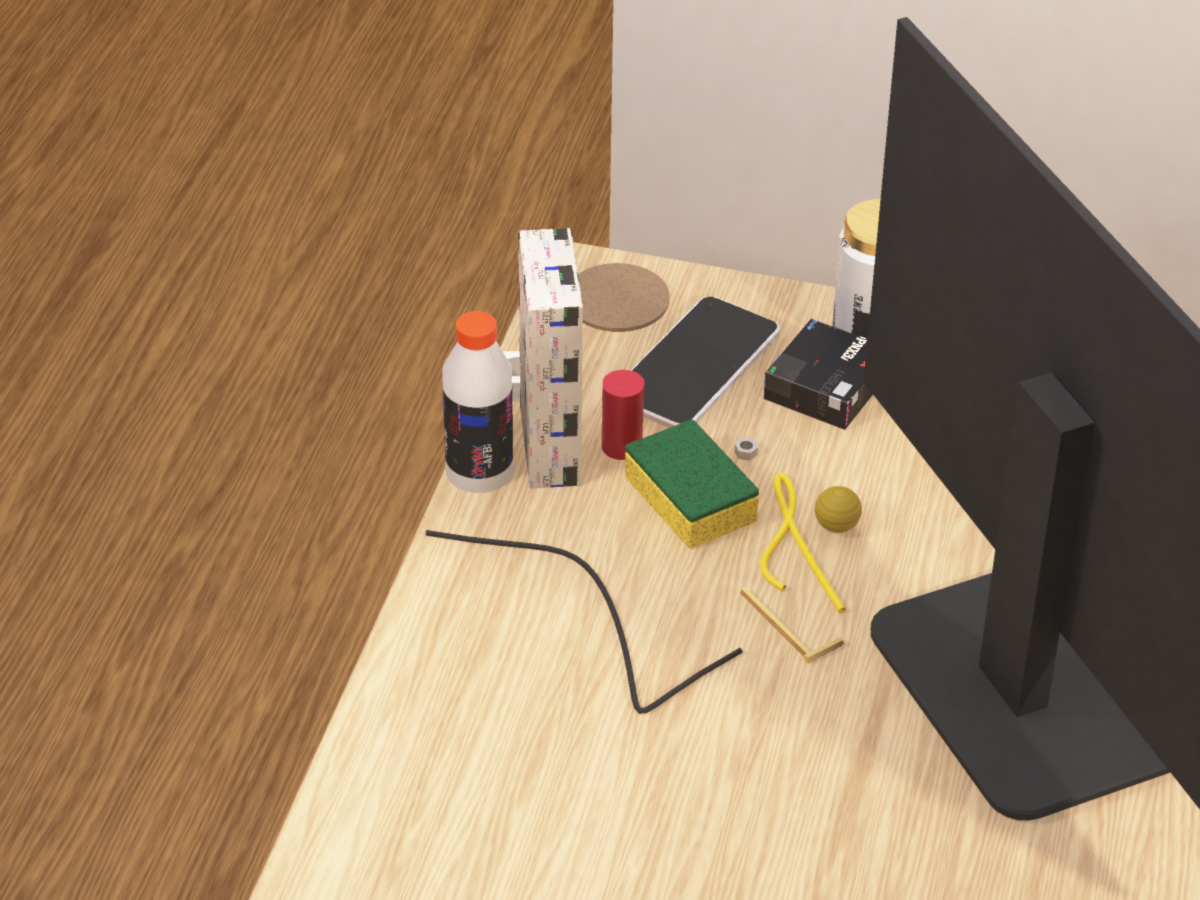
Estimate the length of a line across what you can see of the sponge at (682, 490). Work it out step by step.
Actual size ≈ 7.0 cm
Endpoints: (657, 513), (724, 453)
Size in pixels = √((724 - 657)² + (513 - 453)²) = 90 px
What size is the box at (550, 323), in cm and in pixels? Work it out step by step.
Actual size ≈ 20.1 cm
Endpoints: (550, 229), (552, 486)
Size in pixels = √((552 - 550)² + (486 - 229)²) = 257 px
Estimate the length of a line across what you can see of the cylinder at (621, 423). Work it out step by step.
Actual size ≈ 7.2 cm
Endpoints: (621, 459), (623, 370)
Size in pixels = √((623 - 621)² + (459 - 370)²) = 89 px
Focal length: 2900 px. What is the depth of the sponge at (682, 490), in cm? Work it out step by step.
Distance from the camera = focal length × actual size / size in pixels = 2900 × 7.0 / 90 = 225.6 cm
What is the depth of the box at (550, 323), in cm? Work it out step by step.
Distance from the camera = focal length × actual size / size in pixels = 2900 × 20.1 / 257 = 226.8 cm
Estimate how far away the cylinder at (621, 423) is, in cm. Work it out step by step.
Distance from the camera = focal length × actual size / size in pixels = 2900 × 7.2 / 89 = 234.6 cm
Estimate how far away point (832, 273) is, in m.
2.752
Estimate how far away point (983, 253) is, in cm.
197.2
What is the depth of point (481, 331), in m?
2.157
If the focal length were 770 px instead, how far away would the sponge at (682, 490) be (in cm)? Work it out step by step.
Distance from the camera = focal length × actual size / size in pixels = 770 × 7.0 / 90 = 59.9 cm
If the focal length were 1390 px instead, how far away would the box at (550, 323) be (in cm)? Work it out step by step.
Distance from the camera = focal length × actual size / size in pixels = 1390 × 20.1 / 257 = 108.7 cm
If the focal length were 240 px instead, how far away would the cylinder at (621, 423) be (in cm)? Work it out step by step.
Distance from the camera = focal length × actual size / size in pixels = 240 × 7.2 / 89 = 19.4 cm
